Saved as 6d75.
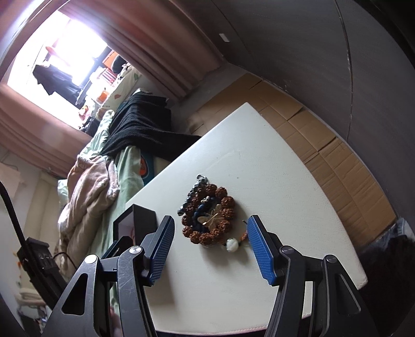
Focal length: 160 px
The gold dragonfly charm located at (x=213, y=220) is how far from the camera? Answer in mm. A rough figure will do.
223 millimeters

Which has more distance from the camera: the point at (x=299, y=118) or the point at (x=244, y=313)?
the point at (x=299, y=118)

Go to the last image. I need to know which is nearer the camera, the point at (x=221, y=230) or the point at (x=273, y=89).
the point at (x=221, y=230)

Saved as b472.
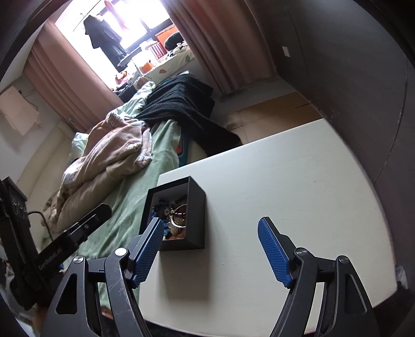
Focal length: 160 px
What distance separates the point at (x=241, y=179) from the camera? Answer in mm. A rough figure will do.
292 millimeters

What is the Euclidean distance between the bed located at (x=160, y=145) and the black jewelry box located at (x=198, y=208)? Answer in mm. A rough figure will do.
366 millimeters

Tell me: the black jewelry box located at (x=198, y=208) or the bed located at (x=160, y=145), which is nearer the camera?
the black jewelry box

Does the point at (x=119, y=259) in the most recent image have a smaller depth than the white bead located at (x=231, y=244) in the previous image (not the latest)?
yes

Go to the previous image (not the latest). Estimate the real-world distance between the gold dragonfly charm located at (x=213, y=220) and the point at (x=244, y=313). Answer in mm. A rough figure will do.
143 millimeters

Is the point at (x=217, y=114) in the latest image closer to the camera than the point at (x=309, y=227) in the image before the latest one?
no

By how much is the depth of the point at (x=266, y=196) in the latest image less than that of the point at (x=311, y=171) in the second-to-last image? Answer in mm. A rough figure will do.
310 millimeters

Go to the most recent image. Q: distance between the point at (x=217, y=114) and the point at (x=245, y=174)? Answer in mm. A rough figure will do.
1203 millimeters

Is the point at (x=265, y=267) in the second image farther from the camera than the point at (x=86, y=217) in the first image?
no

